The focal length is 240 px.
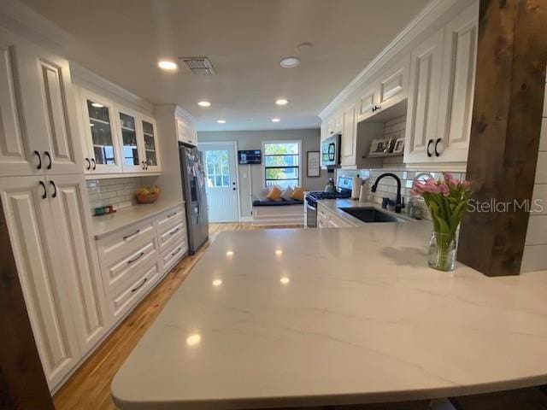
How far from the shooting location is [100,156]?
2.28 metres

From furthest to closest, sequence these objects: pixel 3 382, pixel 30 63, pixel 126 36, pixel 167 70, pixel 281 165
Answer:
pixel 281 165 > pixel 167 70 > pixel 126 36 > pixel 30 63 > pixel 3 382

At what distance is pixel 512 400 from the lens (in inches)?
28.2

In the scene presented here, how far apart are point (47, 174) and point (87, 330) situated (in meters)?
1.12

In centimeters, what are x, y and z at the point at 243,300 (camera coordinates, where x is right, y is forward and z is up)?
(-10, 76, -30)

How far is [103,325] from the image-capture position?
6.09 feet

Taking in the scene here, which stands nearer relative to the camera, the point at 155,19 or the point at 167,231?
the point at 155,19

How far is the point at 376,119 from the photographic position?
2.41 meters

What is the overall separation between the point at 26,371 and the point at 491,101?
6.26ft

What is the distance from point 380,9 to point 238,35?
87cm

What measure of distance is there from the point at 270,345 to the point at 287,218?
15.7ft

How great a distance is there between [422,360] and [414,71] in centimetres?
173

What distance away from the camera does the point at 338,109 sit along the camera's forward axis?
3.16 meters

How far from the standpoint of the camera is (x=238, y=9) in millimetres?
1325

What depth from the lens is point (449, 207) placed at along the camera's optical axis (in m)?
0.88

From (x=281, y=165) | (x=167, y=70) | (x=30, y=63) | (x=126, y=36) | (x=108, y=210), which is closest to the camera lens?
(x=30, y=63)

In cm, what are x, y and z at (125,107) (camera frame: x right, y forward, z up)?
(-167, 267, 110)

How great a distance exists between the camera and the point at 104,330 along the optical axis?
1.87 metres

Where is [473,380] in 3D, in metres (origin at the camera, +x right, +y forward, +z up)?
(0.39, 0.47, -0.35)

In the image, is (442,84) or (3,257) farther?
(442,84)

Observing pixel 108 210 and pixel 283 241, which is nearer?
pixel 283 241

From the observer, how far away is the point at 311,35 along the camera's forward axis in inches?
62.9

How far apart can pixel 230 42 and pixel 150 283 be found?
248 cm
